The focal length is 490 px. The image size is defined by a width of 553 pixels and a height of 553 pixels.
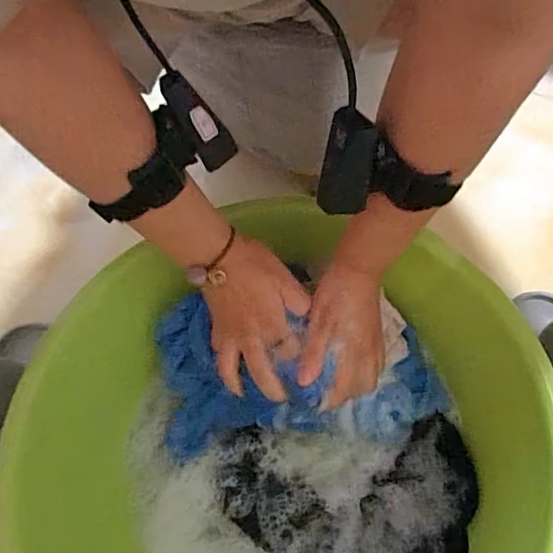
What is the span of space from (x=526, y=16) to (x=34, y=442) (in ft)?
1.498

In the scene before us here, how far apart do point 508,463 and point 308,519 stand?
0.673ft

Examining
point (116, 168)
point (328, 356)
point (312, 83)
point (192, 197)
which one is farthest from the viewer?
point (312, 83)

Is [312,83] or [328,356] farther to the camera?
[312,83]

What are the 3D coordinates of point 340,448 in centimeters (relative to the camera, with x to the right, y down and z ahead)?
(7.1, 18.7, 51.6)

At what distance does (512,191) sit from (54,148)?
66.7 cm

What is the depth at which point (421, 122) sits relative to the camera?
12.64 inches

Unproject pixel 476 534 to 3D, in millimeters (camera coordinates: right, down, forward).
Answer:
(185, 238, 425)

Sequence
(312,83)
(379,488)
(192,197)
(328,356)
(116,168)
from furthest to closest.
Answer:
1. (312,83)
2. (379,488)
3. (328,356)
4. (192,197)
5. (116,168)

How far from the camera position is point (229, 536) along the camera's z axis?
1.594ft

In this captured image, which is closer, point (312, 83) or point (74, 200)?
point (312, 83)

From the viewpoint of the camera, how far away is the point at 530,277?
0.709m

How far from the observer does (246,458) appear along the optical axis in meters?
0.523

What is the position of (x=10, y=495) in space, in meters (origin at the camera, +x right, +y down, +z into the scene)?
(-0.204, 0.172, 0.388)

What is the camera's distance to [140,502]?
19.70 inches

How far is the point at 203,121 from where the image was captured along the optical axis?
37.4 cm

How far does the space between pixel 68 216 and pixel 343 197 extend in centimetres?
51.2

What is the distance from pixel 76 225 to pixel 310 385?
468mm

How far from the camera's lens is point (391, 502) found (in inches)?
18.60

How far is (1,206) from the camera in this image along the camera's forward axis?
2.384ft

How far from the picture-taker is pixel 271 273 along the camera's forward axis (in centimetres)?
43.6

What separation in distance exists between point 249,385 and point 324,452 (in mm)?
132

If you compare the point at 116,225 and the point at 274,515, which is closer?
the point at 274,515
